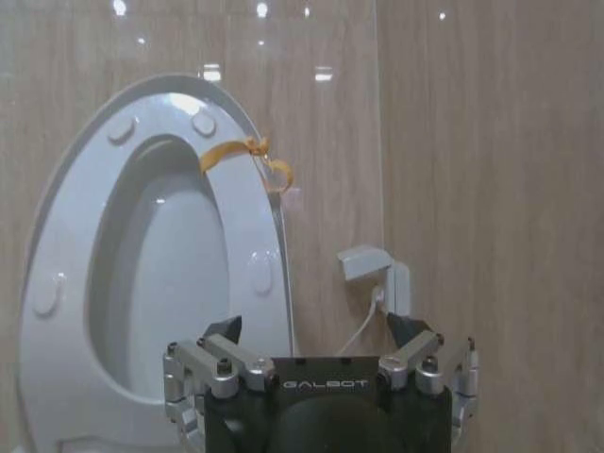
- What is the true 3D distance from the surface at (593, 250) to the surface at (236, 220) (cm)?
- roughly 40.6 cm
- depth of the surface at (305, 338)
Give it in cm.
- roughly 75.8 cm
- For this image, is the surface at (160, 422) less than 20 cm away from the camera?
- nope
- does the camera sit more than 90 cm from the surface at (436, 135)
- nope
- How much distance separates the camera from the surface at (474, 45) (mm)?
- roughly 432 mm
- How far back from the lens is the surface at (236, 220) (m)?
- roughly 0.450 m
